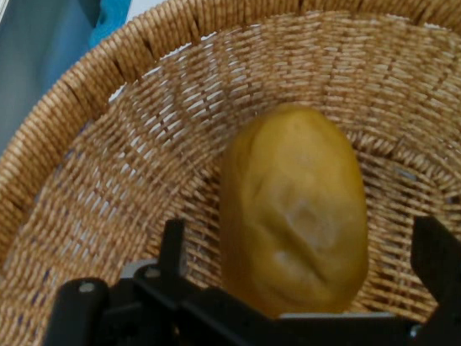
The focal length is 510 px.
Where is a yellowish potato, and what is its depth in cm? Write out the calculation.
Location: (296, 204)
Edge pixels: (219, 210), (367, 210)
Size in the image = 367 - 219 = 148 px
Actual size: about 5.6 cm
Depth = focal length * actual size / size in the image = 510 * 5.6 / 148 = 19.3 cm
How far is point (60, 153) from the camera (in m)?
0.20
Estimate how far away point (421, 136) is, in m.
0.24
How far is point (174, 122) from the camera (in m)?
0.24
